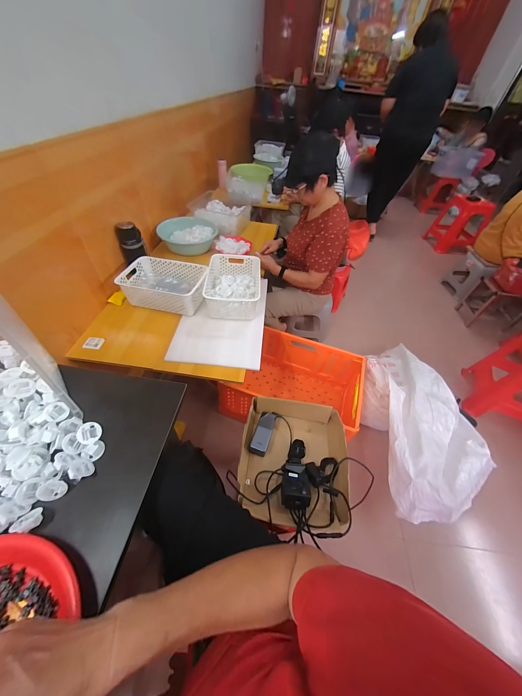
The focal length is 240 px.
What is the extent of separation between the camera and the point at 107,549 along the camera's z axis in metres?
0.353

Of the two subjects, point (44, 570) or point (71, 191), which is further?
point (71, 191)

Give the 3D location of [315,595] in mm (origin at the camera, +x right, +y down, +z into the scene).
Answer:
(53, 239, 234)

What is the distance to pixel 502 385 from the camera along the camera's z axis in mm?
1279

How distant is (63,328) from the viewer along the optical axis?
794mm

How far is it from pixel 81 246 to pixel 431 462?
1.426m

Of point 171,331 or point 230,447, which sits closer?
point 171,331

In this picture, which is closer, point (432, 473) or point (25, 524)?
point (25, 524)

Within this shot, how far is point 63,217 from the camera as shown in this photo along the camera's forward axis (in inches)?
28.79

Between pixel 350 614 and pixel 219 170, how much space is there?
7.799 feet

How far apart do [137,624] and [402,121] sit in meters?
3.040

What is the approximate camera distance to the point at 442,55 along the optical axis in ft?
5.420

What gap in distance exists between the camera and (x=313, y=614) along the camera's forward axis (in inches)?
8.79

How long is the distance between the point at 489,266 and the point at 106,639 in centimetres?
270.7

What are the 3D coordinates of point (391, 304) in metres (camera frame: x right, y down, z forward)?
(1.086, -0.359, 2.016)

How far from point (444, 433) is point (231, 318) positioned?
39.03 inches

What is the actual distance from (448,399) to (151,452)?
1250mm

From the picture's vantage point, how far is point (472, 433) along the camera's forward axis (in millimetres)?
1048

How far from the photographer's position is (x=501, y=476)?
1.169 meters

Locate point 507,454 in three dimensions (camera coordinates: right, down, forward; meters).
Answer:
(1.226, 0.529, 1.207)

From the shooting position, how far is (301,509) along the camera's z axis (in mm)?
642

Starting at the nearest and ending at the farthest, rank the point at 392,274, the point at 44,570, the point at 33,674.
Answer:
the point at 33,674, the point at 44,570, the point at 392,274

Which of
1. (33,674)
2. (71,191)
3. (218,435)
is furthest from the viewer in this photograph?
(218,435)
